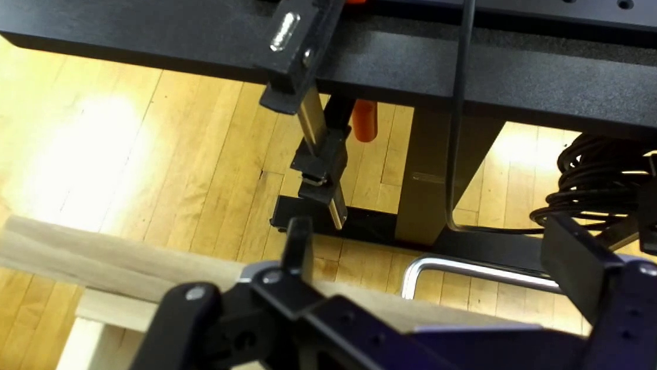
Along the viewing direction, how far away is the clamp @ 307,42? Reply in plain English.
The distance from the camera to the clamp @ 307,42 is 17.4 centimetres.
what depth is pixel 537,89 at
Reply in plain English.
By my estimate, pixel 537,89 is 20.0 centimetres from the camera.
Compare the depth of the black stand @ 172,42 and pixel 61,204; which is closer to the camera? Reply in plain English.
Between the black stand @ 172,42 and pixel 61,204, the one more in the foreground is the black stand @ 172,42.
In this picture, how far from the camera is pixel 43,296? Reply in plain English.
Looking through the camera, pixel 43,296 is about 101.4 centimetres away.
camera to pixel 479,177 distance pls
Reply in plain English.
From where the picture was taken, pixel 479,177 is about 101.7 centimetres away.
